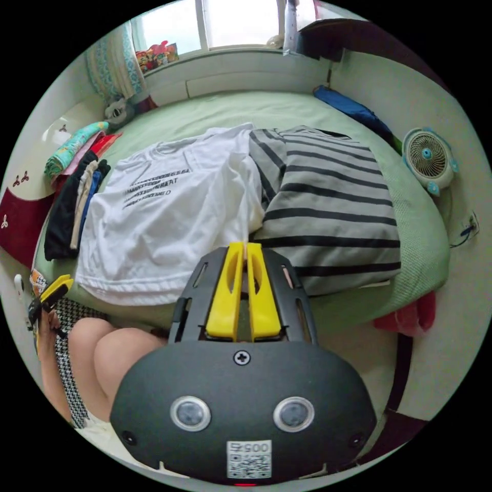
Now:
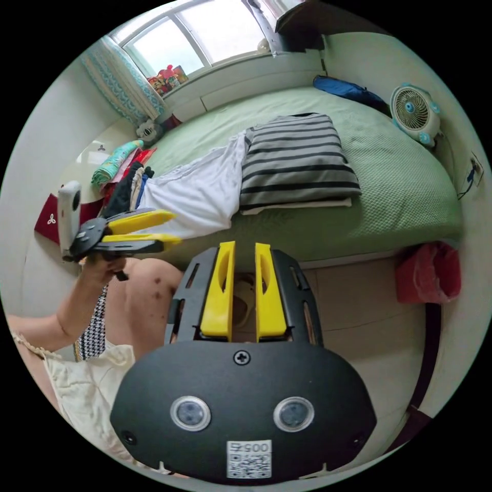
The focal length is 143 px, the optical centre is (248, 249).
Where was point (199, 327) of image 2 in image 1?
on the gripper
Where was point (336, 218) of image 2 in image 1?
[373, 298]
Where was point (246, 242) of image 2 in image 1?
hidden
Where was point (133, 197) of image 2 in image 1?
[79, 206]
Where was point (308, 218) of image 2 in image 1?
[349, 301]
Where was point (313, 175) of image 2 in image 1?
[375, 253]
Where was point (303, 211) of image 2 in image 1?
[346, 293]
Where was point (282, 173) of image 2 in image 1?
[345, 247]
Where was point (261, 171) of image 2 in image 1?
[317, 236]
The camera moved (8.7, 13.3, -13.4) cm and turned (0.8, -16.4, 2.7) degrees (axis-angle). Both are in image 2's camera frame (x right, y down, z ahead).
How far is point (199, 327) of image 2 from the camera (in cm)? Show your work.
In image 1: it moves with the camera, so can't triangulate
Depth by eye ~ 6.1 cm
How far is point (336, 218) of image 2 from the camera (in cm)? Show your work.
In image 1: (373, 298)
Lens distortion: too large to triangulate
Depth by eye ~ 24.2 cm
